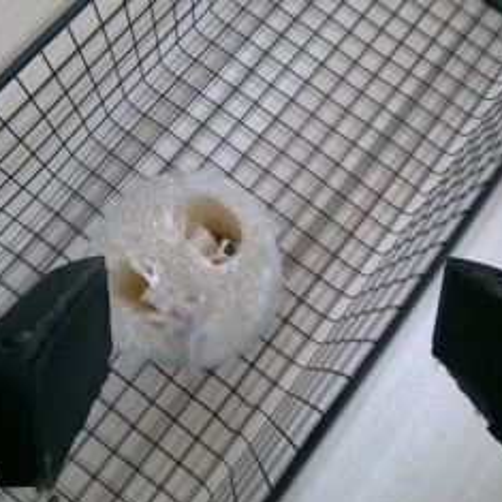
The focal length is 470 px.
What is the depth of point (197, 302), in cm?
13.2
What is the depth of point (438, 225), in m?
0.227
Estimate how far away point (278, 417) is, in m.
0.208
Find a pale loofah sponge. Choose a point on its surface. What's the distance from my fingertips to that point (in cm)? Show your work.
Where the fingertips would meet: pixel (272, 287), depth ≈ 11.4 cm
Pale loofah sponge: pixel (184, 238), depth ≈ 13.9 cm
Ahead = object depth − fingertip depth = 13.9 − 11.4 = 2.5 cm
Right of the fingertips ≈ -2.4 cm
Down from the fingertips ≈ -1.3 cm
Straight-line distance = √(ahead² + right² + down²) = √(2.5² + (-2.4)² + (-1.3)²) = 3.7 cm
